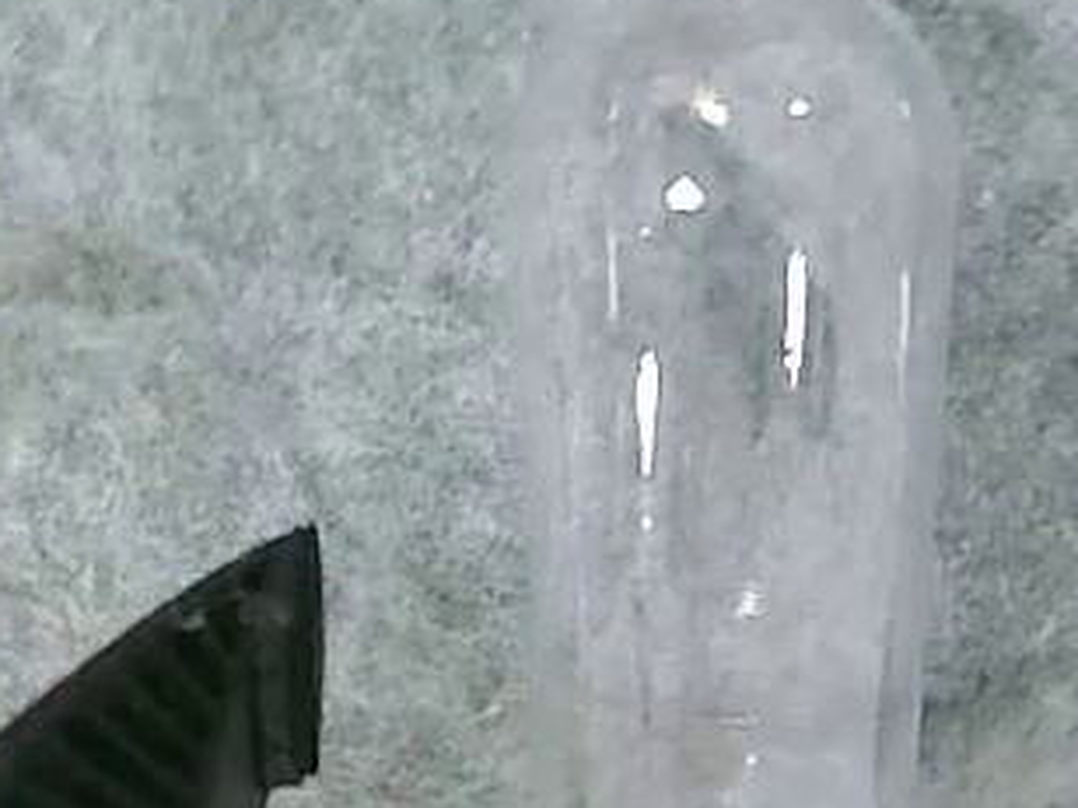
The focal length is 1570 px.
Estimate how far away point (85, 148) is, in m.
0.17
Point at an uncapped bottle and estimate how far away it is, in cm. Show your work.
Pixel: (743, 407)
Opposite edges: (520, 361), (939, 387)
Apparent size = √((939 − 520)² + (387 − 361)²) = 420 px
Physical size ≈ 5.0 cm
Distance from the camera = focal length × physical size ÷ apparent size = 1570 × 5.0 ÷ 420 = 18.7 cm
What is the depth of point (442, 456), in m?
0.19
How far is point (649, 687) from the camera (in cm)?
20.1
